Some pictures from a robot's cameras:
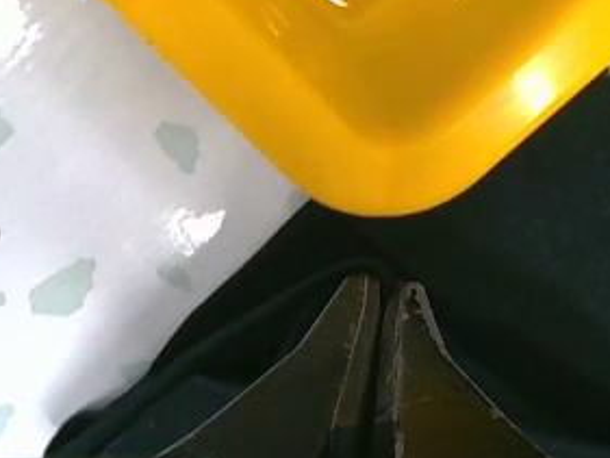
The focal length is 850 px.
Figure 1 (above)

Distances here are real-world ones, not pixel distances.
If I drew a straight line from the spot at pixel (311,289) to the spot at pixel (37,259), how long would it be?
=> about 0.058 m
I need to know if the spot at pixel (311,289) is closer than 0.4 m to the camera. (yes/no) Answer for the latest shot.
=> yes
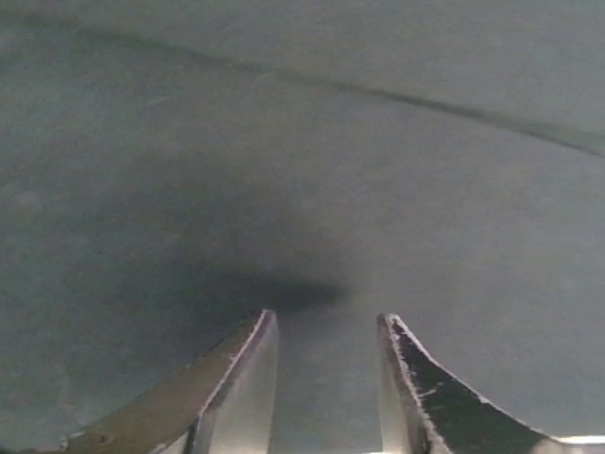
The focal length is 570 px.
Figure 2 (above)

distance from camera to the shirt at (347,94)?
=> about 0.144 m
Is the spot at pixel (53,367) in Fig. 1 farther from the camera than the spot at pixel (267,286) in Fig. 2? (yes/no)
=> yes
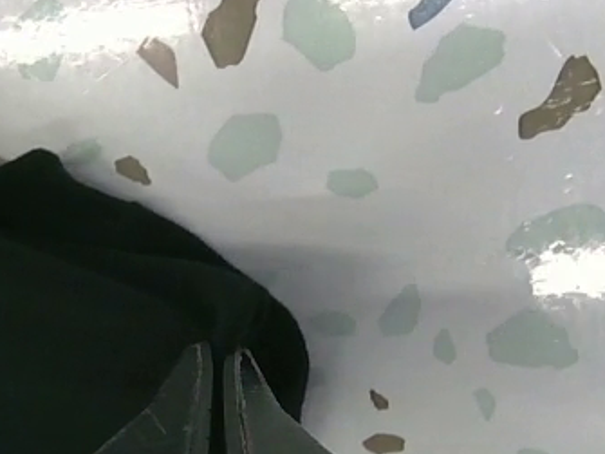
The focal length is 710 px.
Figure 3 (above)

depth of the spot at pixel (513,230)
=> about 0.166 m
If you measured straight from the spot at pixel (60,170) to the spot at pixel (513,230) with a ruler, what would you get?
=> about 0.113 m
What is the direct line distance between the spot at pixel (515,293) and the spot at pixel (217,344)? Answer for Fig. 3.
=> about 0.071 m
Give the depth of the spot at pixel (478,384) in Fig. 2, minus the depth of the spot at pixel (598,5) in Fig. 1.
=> 0.088 m
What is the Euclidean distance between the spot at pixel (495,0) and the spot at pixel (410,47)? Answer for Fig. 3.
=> about 0.019 m
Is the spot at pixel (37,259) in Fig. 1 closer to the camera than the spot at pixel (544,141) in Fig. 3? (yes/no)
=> no
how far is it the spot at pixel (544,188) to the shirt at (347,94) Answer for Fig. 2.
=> about 0.072 m
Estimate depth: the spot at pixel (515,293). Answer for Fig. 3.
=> about 0.169 m
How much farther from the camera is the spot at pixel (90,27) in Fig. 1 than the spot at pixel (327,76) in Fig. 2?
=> 0.027 m
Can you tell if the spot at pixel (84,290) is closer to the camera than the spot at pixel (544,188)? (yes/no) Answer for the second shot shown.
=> yes
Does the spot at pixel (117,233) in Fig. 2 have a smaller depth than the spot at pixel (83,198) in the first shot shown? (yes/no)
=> yes
